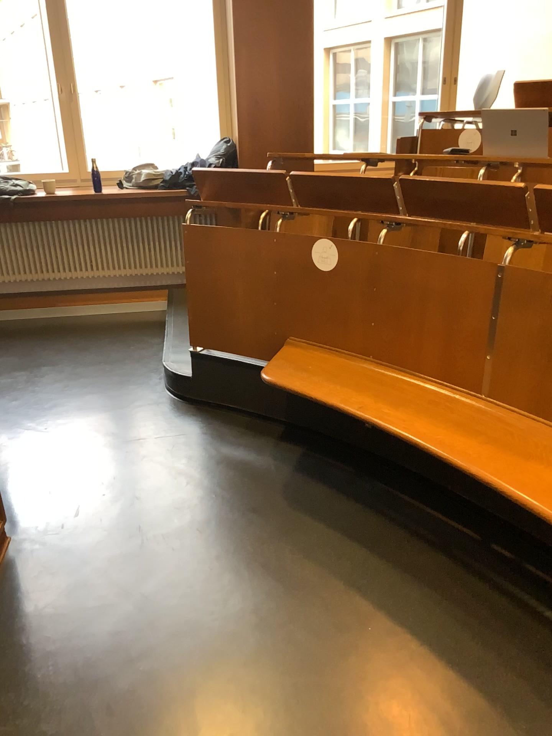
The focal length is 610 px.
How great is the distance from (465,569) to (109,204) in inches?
151

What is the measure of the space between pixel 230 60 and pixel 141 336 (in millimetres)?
2143

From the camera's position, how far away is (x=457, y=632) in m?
1.87

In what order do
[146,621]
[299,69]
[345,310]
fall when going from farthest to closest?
[299,69] > [345,310] > [146,621]

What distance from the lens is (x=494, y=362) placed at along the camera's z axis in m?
2.18

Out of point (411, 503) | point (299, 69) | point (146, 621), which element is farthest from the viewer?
point (299, 69)

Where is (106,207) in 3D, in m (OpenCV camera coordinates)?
(-1.32, -1.20, 4.78)

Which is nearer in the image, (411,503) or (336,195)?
(411,503)

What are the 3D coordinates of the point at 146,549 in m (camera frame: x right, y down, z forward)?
(-0.48, 0.70, 2.27)

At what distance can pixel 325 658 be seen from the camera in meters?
1.80

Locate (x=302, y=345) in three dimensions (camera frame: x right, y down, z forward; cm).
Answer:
(12, -7, 282)

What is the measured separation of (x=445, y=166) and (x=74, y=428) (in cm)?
236

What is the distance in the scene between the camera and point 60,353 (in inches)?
164

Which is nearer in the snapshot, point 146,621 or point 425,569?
point 146,621

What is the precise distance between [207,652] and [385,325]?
1412 mm

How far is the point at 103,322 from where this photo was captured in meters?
4.83

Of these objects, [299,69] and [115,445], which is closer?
[115,445]

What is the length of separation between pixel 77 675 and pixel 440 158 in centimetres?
313

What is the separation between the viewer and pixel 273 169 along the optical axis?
2887mm

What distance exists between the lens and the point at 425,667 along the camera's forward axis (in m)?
1.75

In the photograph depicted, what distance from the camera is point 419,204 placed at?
2.41m

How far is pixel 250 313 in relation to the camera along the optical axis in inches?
119

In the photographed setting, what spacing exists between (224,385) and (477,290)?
5.04ft
